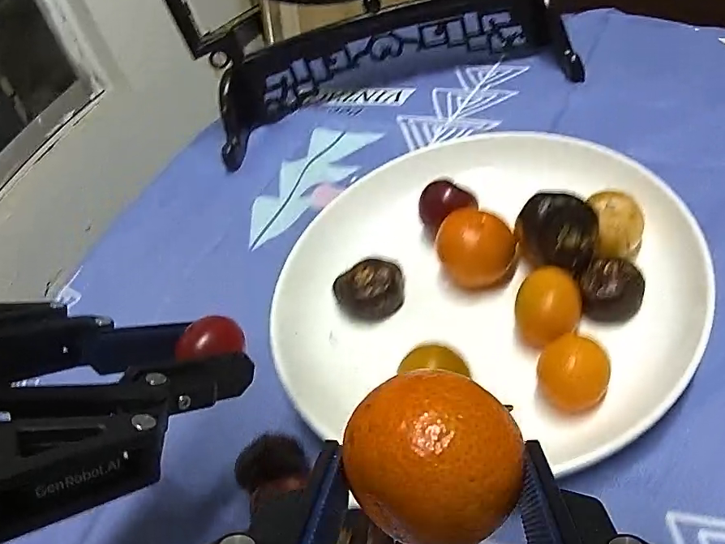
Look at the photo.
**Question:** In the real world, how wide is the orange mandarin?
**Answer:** 4.1 cm

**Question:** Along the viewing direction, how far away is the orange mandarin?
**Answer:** 9.7 cm

